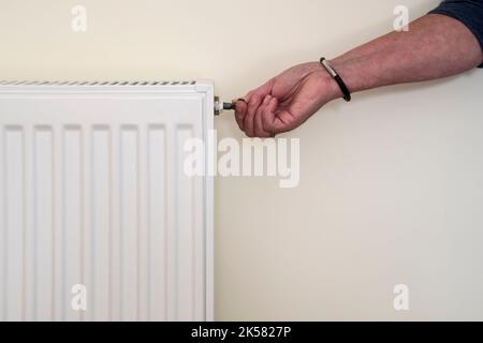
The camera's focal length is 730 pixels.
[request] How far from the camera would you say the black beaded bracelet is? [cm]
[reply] 93.2 centimeters
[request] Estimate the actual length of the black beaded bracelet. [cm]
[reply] 6.6 centimeters
